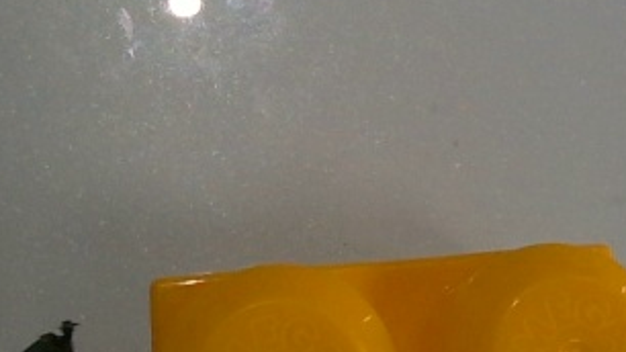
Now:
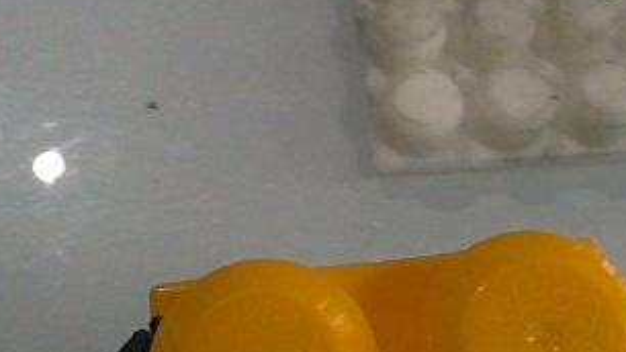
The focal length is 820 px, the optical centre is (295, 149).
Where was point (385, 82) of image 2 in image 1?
out of view
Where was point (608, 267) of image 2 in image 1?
moved
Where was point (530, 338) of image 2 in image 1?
moved
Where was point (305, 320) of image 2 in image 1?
moved
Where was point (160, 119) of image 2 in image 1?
out of view
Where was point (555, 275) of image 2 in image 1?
moved
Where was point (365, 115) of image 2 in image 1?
out of view
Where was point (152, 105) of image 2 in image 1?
out of view
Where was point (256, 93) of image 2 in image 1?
out of view
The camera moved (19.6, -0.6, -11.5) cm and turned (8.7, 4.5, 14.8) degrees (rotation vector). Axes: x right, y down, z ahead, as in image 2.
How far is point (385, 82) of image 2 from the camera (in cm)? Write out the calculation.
Match in image 1: out of view, so can't triangulate
Estimated depth ≈ 29.2 cm
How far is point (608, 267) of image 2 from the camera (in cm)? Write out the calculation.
Match in image 1: it moved, so can't triangulate
Estimated depth ≈ 9.2 cm
